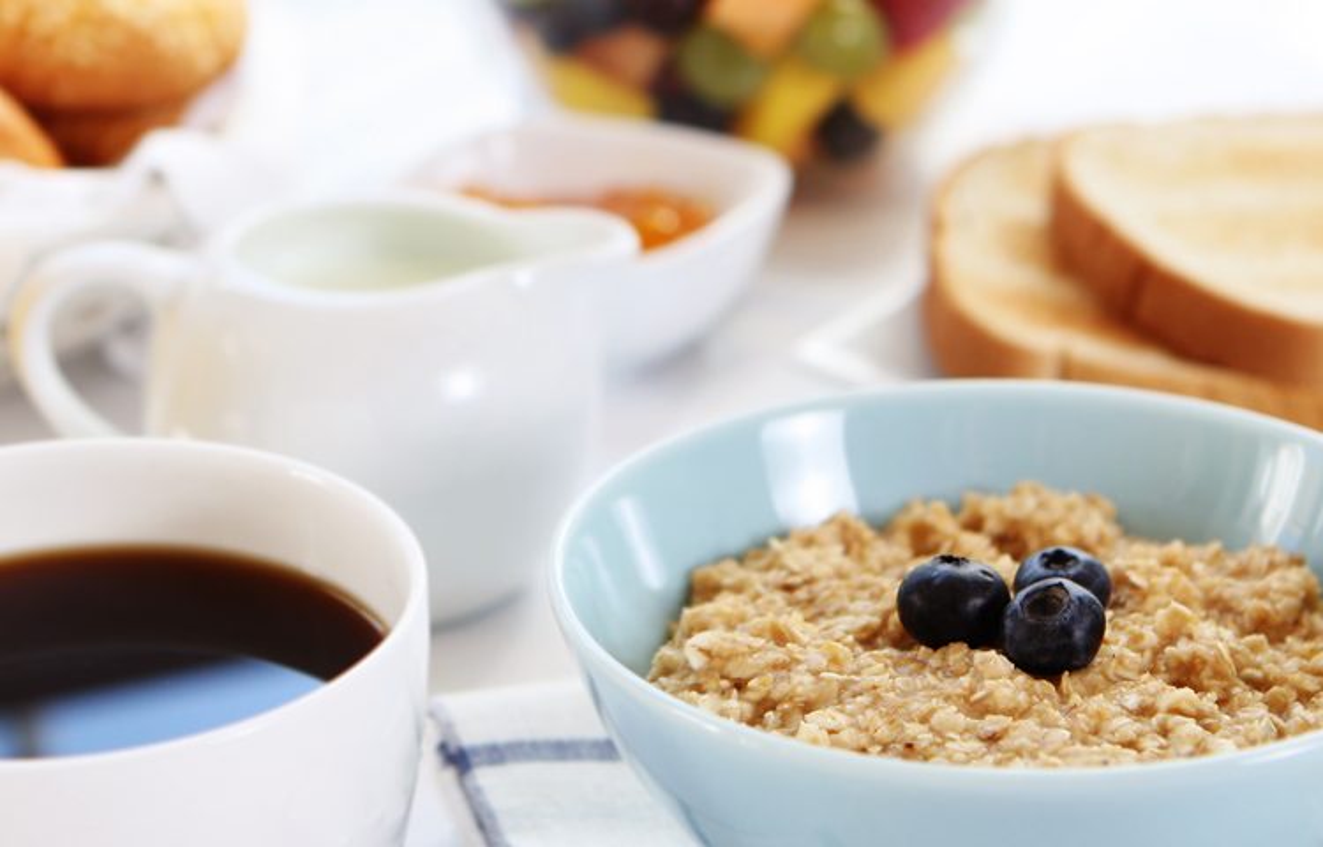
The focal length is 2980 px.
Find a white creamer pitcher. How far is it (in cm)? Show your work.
Pixel: (374, 359)
Edges: (20, 290), (591, 401)
Span in the image = sqrt((591 - 20)^2 + (401 - 290)^2) = 582 px
True span ≈ 10.2 cm
Depth = focal length * true span / span in the image = 2980 * 10.2 / 582 = 52.2 cm
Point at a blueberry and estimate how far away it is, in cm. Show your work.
Pixel: (951, 602)
Edges: (896, 602), (1009, 600)
Span in the image = sqrt((1009 - 896)^2 + (602 - 600)^2) = 113 px
True span ≈ 1.7 cm
Depth = focal length * true span / span in the image = 2980 * 1.7 / 113 = 44.8 cm
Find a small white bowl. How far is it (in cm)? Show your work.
Pixel: (641, 161)
Edges: (457, 143), (757, 267)
Span in the image = sqrt((757 - 457)^2 + (267 - 143)^2) = 325 px
True span ≈ 7.1 cm
Depth = focal length * true span / span in the image = 2980 * 7.1 / 325 = 65.1 cm
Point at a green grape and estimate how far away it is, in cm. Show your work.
Pixel: (718, 67)
Edges: (680, 43), (755, 90)
Span in the image = sqrt((755 - 680)^2 + (90 - 43)^2) = 89 px
True span ≈ 2.0 cm
Depth = focal length * true span / span in the image = 2980 * 2.0 / 89 = 67.0 cm
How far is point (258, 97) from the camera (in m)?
0.608
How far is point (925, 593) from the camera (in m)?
0.436
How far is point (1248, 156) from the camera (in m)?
0.675
